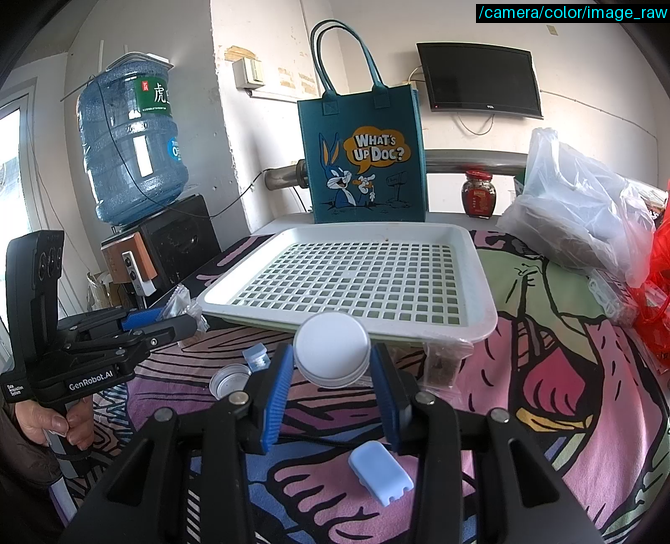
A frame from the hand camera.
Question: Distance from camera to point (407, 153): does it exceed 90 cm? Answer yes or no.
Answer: no

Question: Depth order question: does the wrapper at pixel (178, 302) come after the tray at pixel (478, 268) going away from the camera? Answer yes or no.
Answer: no

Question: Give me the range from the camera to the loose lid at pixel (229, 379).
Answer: about 21.1 cm

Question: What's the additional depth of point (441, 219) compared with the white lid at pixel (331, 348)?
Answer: about 38.3 cm

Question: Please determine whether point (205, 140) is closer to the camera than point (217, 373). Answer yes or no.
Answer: no

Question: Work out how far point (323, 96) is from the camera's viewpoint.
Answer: about 44.3 cm

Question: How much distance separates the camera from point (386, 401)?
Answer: about 8.2 cm

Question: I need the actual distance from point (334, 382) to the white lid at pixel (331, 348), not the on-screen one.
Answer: about 1.6 cm

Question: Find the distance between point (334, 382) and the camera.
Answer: about 11.7 cm

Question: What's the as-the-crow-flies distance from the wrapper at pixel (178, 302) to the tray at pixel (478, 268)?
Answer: about 29.7 cm

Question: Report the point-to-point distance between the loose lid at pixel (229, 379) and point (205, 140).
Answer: about 60.1 cm

